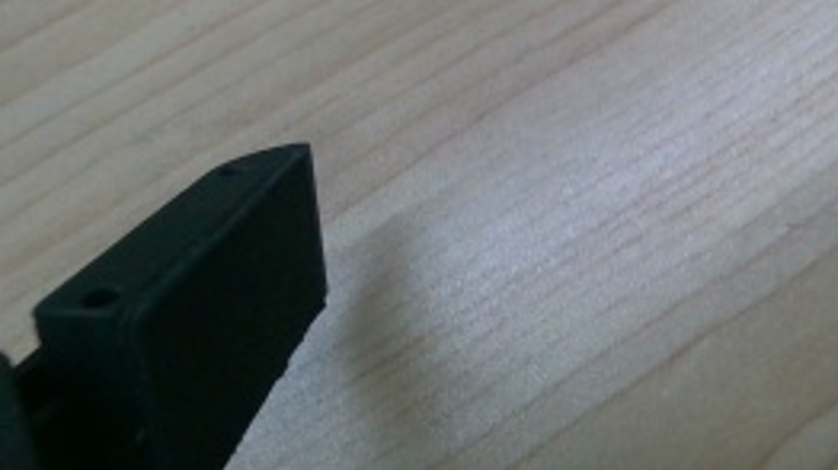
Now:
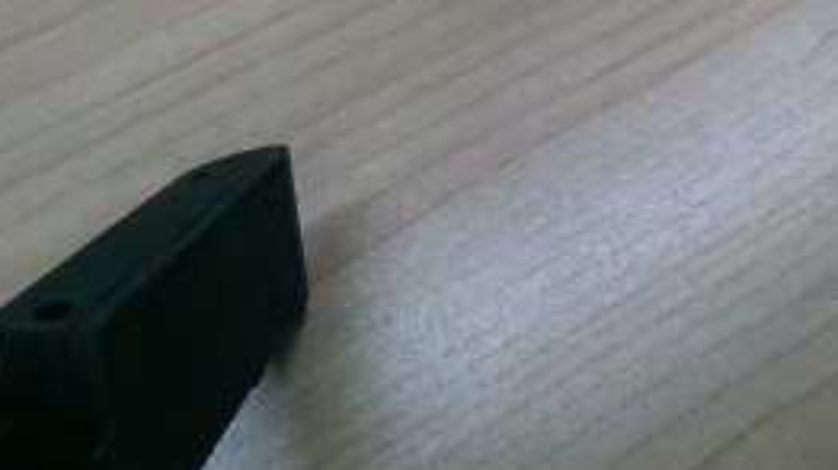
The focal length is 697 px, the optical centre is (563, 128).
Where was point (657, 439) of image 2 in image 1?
[615, 350]
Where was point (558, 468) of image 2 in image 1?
[529, 376]
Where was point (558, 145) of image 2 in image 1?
[527, 99]
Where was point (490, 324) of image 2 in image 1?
[470, 258]
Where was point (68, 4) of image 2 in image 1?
out of view
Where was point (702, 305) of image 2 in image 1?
[655, 236]
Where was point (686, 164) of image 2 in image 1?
[642, 112]
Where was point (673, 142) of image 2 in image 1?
[631, 92]
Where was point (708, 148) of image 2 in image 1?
[663, 97]
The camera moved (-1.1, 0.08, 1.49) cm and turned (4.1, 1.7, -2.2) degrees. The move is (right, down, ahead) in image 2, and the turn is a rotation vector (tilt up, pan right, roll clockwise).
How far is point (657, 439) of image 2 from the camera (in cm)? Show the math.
Match in image 1: (615, 350)
Lens distortion: small
Without the rotation = (615, 350) rotated by (-4.1, -1.7, 2.2) degrees = (586, 407)
Parallax in x = 586 − 657 = -71 px
Pixels from centre = 586 − 563 = 23 px
Depth = (focal length × move right − pixels from centre × move ahead) ÷ parallax = (697 × (-1.1) − 23 × 1.49) ÷ (-71) = (-766.7 − 34.27) ÷ (-71) = -800.97 ÷ (-71) = 11.3 cm
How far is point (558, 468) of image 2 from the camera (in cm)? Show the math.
Match in image 1: (529, 376)
Lens distortion: small
Without the rotation = (529, 376) rotated by (-4.1, -1.7, 2.2) degrees = (496, 432)
Parallax in x = 496 − 558 = -62 px
Pixels from centre = 496 − 563 = -67 px
Depth = (focal length × move right − pixels from centre × move ahead) ÷ parallax = (697 × (-1.1) − (-67) × 1.49) ÷ (-62) = (-766.7 − (-99.83)) ÷ (-62) = -666.87 ÷ (-62) = 10.8 cm
